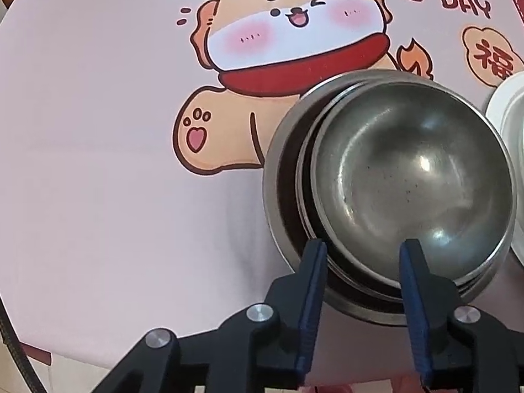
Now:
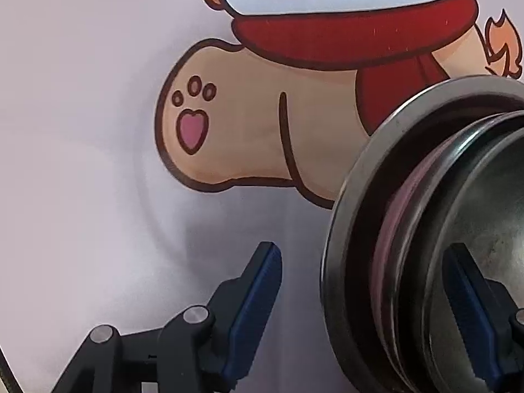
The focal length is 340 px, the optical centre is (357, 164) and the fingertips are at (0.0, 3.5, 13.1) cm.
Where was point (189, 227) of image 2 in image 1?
[196, 198]
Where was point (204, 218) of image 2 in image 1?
[206, 191]
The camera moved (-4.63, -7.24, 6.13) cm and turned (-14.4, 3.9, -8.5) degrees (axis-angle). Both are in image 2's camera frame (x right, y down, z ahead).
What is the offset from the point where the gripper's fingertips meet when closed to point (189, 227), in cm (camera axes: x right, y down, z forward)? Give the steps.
In image 1: (196, 198)
Lens distortion: significant, but it mostly cancels in the depth
Corrected for the turn = (196, 198) rotated by (14.4, -3.9, 8.5) degrees = (167, 85)
Disparity in y = 85 - 227 = -142 px
Pixels from centre = 85 - 164 = -79 px
Depth = (focal length * move down - pixels from centre * move ahead) / disparity = (340 * (-7.24) - (-79) * 6.13) / (-142) = (-2461.6 - (-484.27)) / (-142) = -1977.33 / (-142) = 13.9 cm
Right of the camera ~ -7.6 cm
Down from the camera ~ 2.9 cm
From the fingertips = (right, down, depth) - fingertips = (-7.6, 2.9, 13.9) - (0.0, 3.5, 13.1) = (-7.6, -0.6, 0.8) cm
Would the fingertips close on that exact spot? no
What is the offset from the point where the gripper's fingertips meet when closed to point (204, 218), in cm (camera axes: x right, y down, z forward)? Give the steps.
In image 1: (206, 191)
Lens distortion: significant, but it mostly cancels in the depth
Corrected for the turn = (206, 191) rotated by (14.4, -3.9, 8.5) degrees = (178, 79)
Disparity in y = 79 - 218 = -139 px
Pixels from centre = 79 - 164 = -85 px
Depth = (focal length * move down - pixels from centre * move ahead) / disparity = (340 * (-7.24) - (-85) * 6.13) / (-139) = (-2461.6 - (-521.05)) / (-139) = -1940.55 / (-139) = 14.0 cm
Right of the camera ~ -6.9 cm
Down from the camera ~ 2.4 cm
From the fingertips = (right, down, depth) - fingertips = (-6.9, 2.4, 14.0) - (0.0, 3.5, 13.1) = (-6.9, -1.1, 0.9) cm
Would the fingertips close on that exact spot? no
